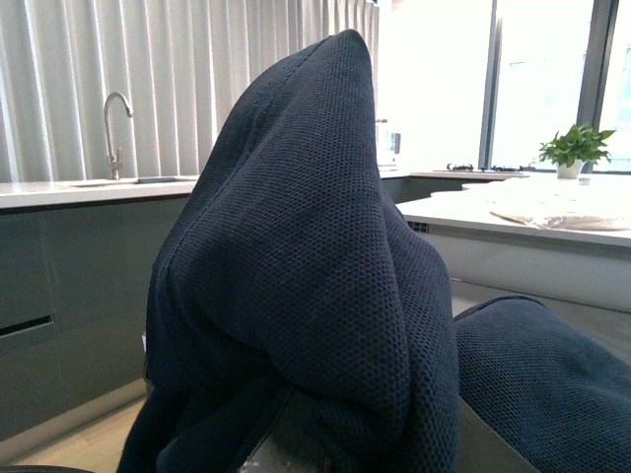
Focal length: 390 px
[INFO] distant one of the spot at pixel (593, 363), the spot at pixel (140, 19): spot at pixel (140, 19)
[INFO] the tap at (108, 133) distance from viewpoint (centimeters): 167.6
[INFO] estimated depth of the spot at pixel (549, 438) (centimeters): 10.1
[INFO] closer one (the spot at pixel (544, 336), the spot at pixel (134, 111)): spot at pixel (544, 336)
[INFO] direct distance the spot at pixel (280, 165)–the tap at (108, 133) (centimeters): 187.5
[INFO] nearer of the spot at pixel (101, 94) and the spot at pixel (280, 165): spot at pixel (280, 165)
